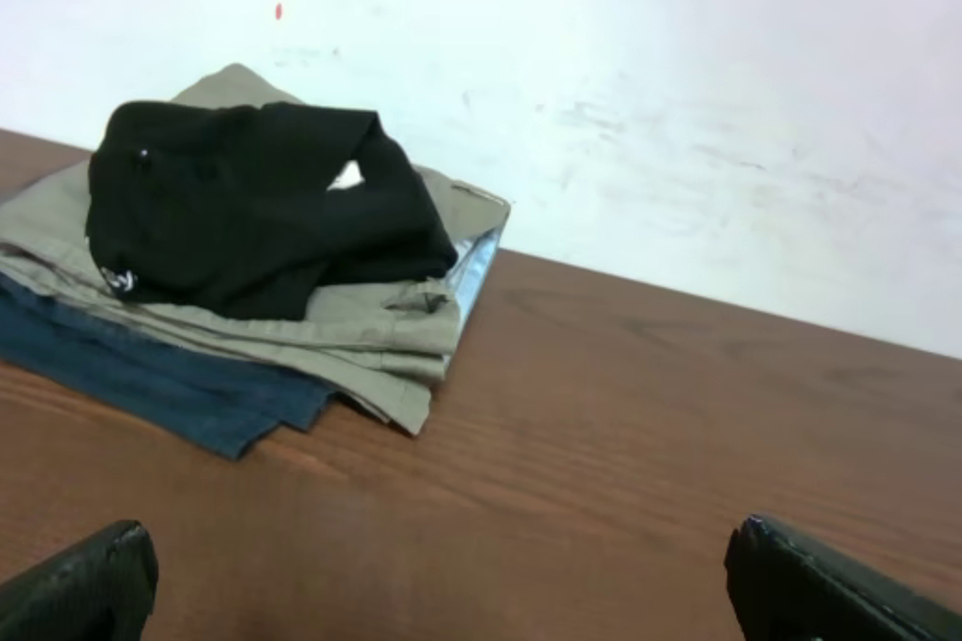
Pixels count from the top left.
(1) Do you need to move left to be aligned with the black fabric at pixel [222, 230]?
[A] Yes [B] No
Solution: A
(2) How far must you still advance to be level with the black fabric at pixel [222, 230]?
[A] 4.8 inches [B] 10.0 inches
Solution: B
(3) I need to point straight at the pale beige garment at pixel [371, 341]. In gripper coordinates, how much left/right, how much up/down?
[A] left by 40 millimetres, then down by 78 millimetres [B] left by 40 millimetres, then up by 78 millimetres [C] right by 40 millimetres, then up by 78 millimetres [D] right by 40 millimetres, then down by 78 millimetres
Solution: A
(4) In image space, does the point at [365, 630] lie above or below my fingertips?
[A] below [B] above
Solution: A
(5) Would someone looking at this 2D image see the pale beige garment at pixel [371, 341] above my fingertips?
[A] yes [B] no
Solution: A
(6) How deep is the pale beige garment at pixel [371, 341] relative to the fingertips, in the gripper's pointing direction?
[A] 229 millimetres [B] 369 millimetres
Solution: A
